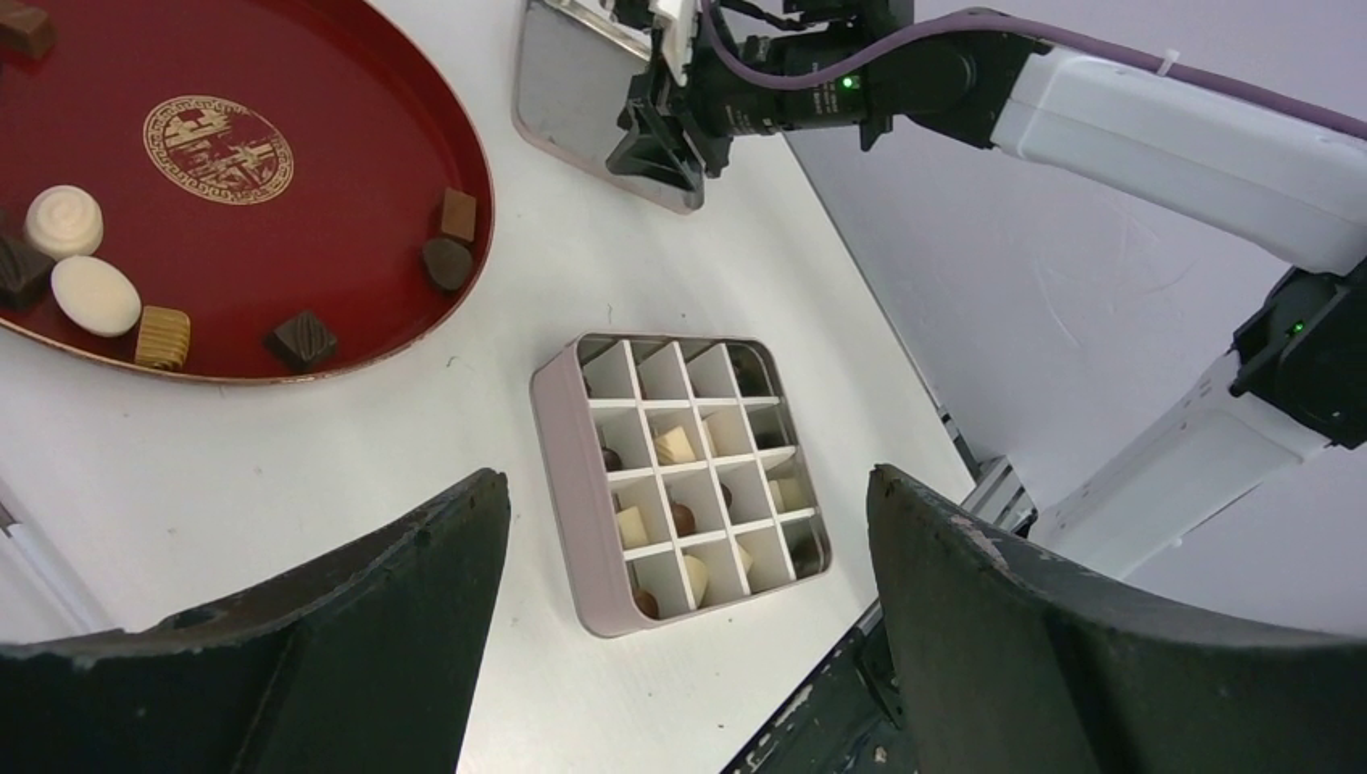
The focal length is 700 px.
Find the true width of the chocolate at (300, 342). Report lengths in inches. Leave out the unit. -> 1.1
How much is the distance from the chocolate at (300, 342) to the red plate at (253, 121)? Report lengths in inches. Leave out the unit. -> 6.0
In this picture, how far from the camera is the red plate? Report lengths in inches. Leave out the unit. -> 16.0
